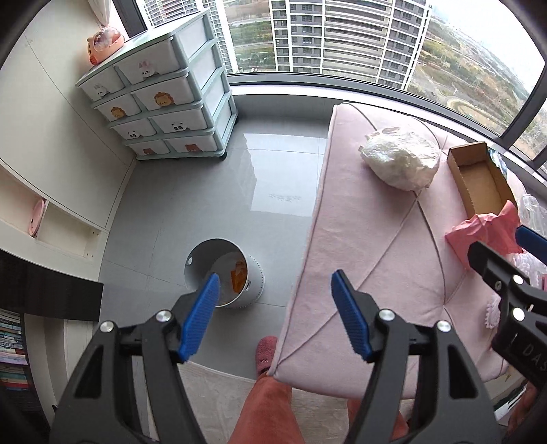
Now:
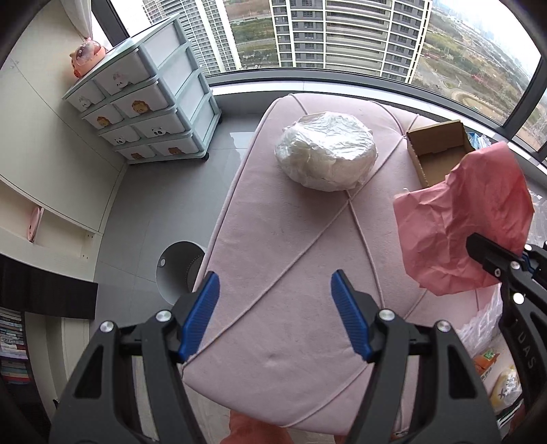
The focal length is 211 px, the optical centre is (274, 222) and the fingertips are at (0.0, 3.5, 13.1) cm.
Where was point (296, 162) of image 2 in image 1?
[394, 165]
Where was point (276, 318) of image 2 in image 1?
[379, 295]
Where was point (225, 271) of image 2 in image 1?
[332, 257]
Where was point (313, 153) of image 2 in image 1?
[411, 160]
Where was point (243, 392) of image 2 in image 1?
[347, 375]
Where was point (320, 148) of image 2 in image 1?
[416, 157]
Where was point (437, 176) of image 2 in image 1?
[469, 184]
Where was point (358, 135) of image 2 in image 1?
[430, 149]
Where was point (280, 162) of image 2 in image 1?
[377, 164]
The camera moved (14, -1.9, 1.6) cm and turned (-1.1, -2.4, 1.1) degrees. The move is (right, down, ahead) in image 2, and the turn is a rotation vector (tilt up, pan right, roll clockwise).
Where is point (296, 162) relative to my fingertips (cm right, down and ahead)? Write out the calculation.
Same point in image 1: (394, 165)
Lens distortion: too large to triangulate
Depth ≈ 20.8 cm
Right of the camera ≈ 2.2 cm
Down from the camera ≈ -6.2 cm
From the fingertips = (right, down, depth) − fingertips = (2.2, -6.2, 20.8) − (0.0, 3.5, 13.1) = (2.2, -9.7, 7.7) cm
Between the fingers? no
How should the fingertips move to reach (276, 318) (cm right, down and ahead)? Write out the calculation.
Same point in image 1: (379, 295)
Lens distortion: too large to triangulate
Depth ≈ 20.9 cm
Right of the camera ≈ 0.2 cm
Down from the camera ≈ 10.3 cm
From the fingertips = (right, down, depth) − fingertips = (0.2, 10.3, 20.9) − (0.0, 3.5, 13.1) = (0.2, 6.8, 7.8) cm
Between the fingers? no
